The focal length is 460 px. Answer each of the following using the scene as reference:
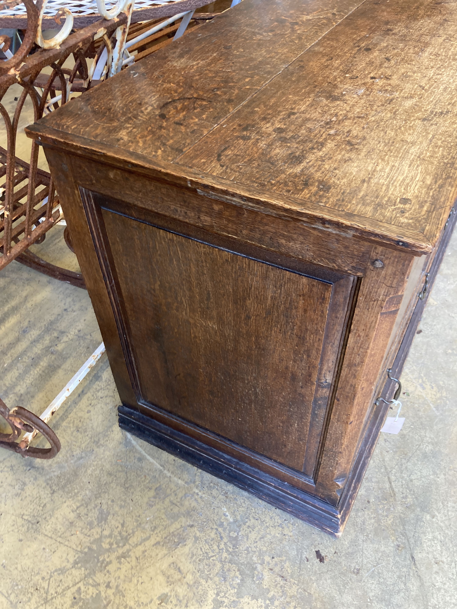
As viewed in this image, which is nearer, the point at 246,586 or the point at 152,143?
the point at 152,143

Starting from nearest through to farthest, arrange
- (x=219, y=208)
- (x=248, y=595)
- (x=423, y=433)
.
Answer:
(x=219, y=208)
(x=248, y=595)
(x=423, y=433)

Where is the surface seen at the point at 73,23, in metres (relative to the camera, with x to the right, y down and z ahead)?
(-0.37, -0.68, 1.11)

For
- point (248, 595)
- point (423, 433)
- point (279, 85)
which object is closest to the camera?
point (279, 85)

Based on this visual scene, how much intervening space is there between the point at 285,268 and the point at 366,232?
202mm

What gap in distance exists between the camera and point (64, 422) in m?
1.62

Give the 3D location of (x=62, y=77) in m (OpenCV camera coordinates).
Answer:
(-0.41, -0.56, 1.14)

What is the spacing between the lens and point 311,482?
48.8 inches

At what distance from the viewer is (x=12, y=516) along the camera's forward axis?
139 centimetres

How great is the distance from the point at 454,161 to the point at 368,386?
446 millimetres

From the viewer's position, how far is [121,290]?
44.8 inches

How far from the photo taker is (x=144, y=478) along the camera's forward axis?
4.79 feet

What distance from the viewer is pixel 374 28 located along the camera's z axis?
1.25m

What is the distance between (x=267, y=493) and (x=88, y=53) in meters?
1.44

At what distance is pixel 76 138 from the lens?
846 millimetres

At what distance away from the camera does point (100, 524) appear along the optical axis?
1361 millimetres

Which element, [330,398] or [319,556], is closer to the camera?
[330,398]

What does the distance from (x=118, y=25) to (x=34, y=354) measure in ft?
4.07

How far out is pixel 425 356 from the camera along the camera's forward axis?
5.81 feet

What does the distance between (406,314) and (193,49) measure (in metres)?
0.91

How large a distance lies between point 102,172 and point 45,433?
0.88 m

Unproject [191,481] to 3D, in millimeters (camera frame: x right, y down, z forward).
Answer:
(-117, 556, 1452)

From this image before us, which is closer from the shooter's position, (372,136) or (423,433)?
(372,136)
